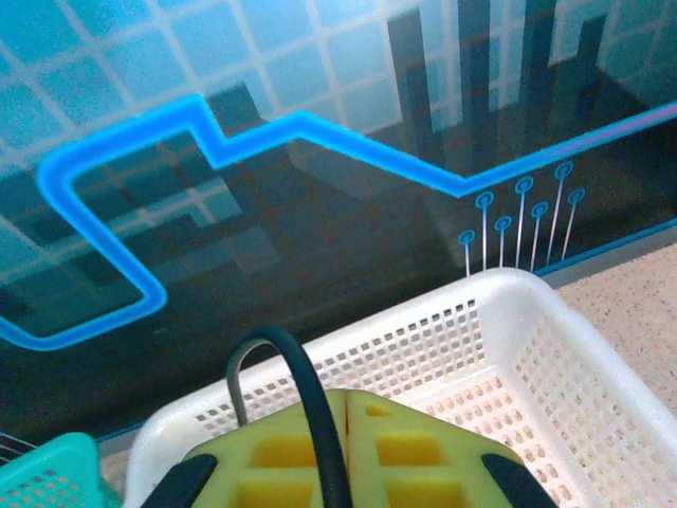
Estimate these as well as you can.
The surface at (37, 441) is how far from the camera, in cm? 44.1 centimeters
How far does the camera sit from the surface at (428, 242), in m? 0.377 meters
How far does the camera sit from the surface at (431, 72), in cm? 26.2 centimeters
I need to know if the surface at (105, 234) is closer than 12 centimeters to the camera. no
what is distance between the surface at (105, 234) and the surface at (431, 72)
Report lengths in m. 0.244 meters
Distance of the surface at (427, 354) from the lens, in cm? 36.0 centimeters
